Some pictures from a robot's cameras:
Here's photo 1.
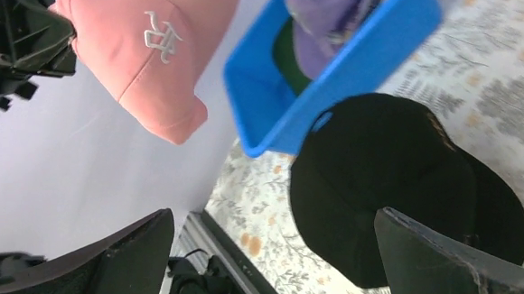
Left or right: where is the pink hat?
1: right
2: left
2
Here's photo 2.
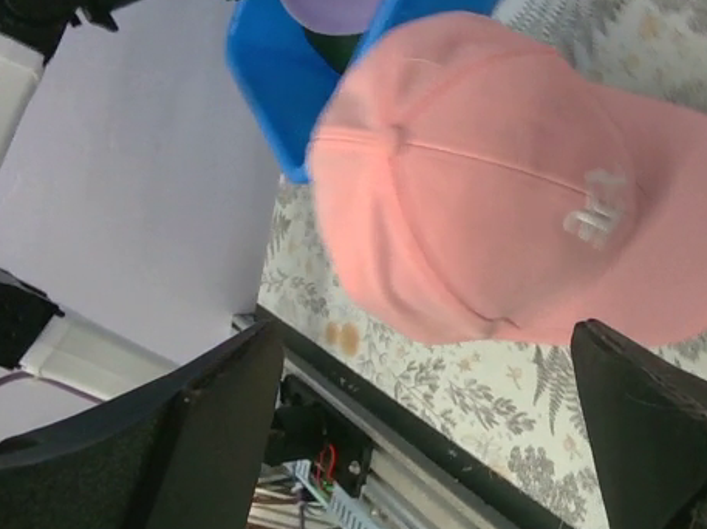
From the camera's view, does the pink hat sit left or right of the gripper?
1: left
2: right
2
